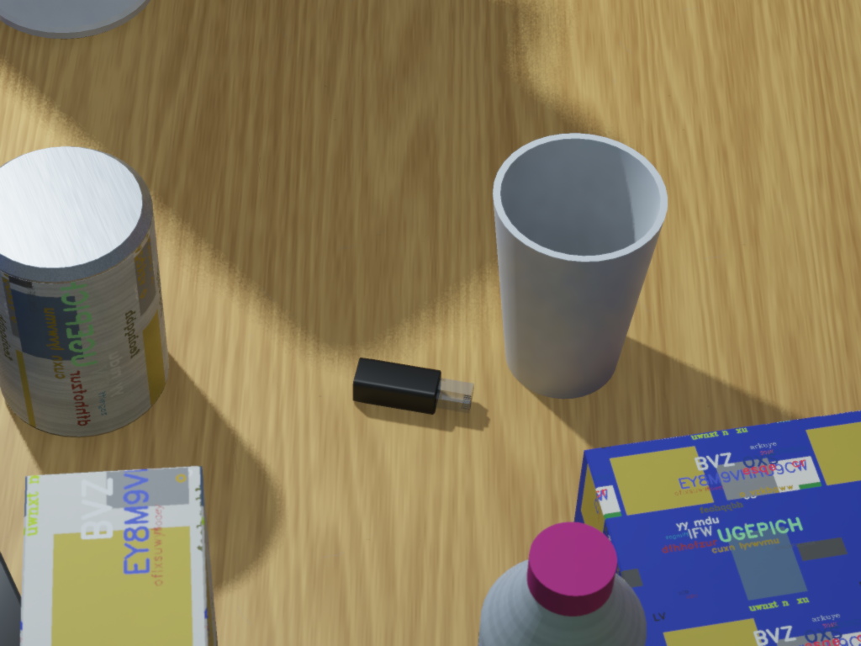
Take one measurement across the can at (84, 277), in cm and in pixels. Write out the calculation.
True span ~ 12.6 cm
Edges: (84, 148), (84, 436)
Apparent span = 436 - 148 = 288 px
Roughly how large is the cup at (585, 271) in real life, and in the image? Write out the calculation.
True span ~ 11.8 cm
Edges: (575, 133), (595, 391)
Apparent span = sqrt((595 - 575)**2 + (391 - 133)**2) = 259 px
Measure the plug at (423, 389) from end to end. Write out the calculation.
True span ~ 5.2 cm
Edges: (354, 378), (472, 398)
Apparent span = sqrt((472 - 354)**2 + (398 - 378)**2) = 120 px
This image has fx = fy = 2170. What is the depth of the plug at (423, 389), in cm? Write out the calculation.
Depth = focal length * true span / apparent span = 2170 * 5.2 / 120 = 94.0 cm
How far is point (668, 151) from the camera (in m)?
1.055
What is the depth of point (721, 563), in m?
0.839
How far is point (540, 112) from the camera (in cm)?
107.0
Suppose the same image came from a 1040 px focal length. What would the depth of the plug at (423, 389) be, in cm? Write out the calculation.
Depth = focal length * true span / apparent span = 1040 * 5.2 / 120 = 45.1 cm
